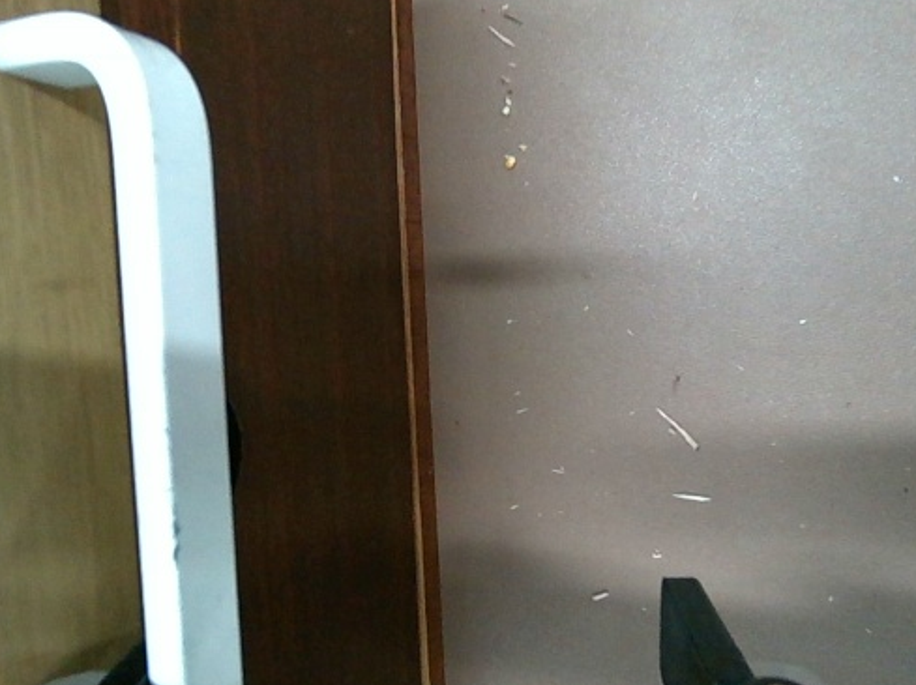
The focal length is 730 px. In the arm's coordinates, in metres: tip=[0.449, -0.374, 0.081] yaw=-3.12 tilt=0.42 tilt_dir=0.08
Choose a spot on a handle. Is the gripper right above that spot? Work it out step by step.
Handle: pixel (68, 51)
Where the gripper would land: (575, 485)
Offset right in the picture: about -0.030 m
Offset up in the picture: about 0.111 m
Picture right, in the arm's axes = (cos(yaw), sin(yaw)) = (cos(-3.12), sin(-3.12)) = (-1.000, -0.022)
Picture up, in the arm's axes = (-sin(yaw), cos(yaw)) = (0.022, -1.000)
Move = offset right * picture right + offset up * picture up = -0.030 * (-1.000, -0.022) + 0.111 * (0.022, -1.000) = (0.032, -0.110) m
Target = tip + move = (0.449, -0.374) + (0.032, -0.110) = (0.481, -0.484) m
Length of the move = sqrt(0.032^2 + (-0.110)^2) = 0.115 m
Lined up (within 0.02 m)? 0.115 >= 0.02, so no
